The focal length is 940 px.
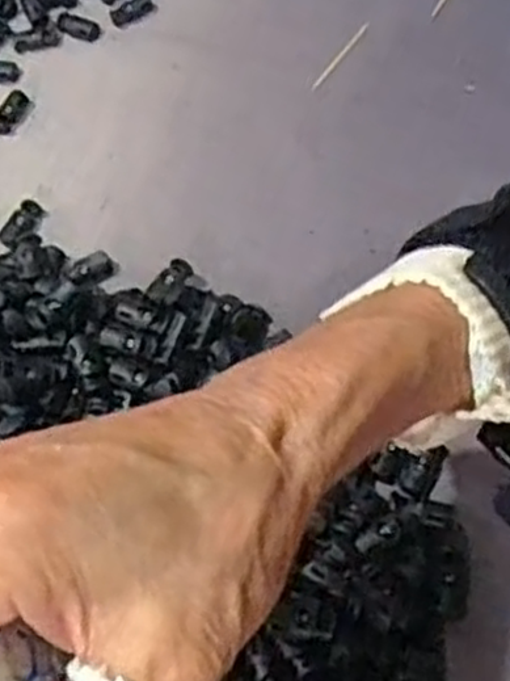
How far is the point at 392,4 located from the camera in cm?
56.7

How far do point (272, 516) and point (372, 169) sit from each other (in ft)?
1.092

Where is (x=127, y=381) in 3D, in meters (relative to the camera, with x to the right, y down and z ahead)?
(-0.059, 0.018, 0.445)

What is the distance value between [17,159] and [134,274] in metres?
0.103

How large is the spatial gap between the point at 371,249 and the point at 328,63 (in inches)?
5.35

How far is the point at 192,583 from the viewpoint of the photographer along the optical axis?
0.194 metres

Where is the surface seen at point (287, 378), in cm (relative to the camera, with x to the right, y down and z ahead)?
(0.8, 0.9, 23.1)

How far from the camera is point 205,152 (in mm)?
522

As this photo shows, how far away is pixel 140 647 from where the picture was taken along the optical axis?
187mm

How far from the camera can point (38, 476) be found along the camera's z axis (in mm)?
191

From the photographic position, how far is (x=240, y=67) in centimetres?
55.1

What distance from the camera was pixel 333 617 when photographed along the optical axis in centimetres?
37.9

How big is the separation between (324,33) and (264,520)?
1.387ft

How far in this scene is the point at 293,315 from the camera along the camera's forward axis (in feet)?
1.543

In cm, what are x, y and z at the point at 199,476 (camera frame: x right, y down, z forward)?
(-1.2, 2.8, 20.3)

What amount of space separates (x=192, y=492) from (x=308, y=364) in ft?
0.163

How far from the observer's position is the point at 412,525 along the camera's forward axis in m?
0.413

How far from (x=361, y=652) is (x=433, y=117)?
29.1cm
